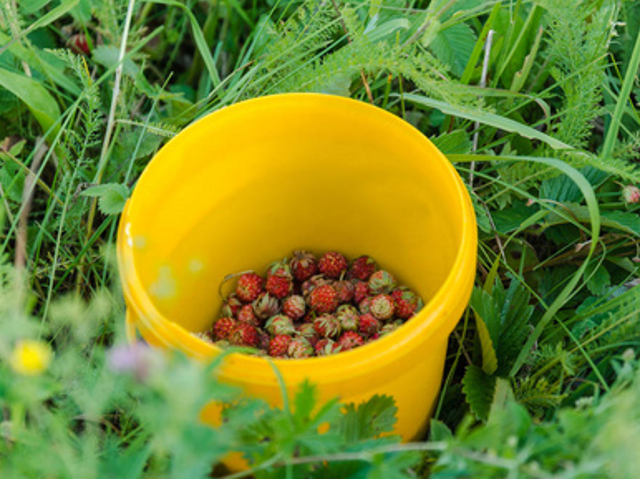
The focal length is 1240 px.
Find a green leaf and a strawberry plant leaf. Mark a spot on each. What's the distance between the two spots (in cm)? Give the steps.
Green leaf: at (488, 120), depth ≈ 50.5 cm
Strawberry plant leaf: at (480, 391), depth ≈ 49.8 cm
Difference in the image plane ≈ 11.0 cm
Depth difference = 50.5 - 49.8 = 0.7 cm
Distance = √(difference in the image plane² + depth difference²) = √(11.0² + 0.7²) = 11.0 cm
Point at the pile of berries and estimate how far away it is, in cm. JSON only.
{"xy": [314, 307], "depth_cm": 54.4}
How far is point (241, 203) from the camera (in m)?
0.538
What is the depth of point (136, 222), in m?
0.470
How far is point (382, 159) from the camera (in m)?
0.516
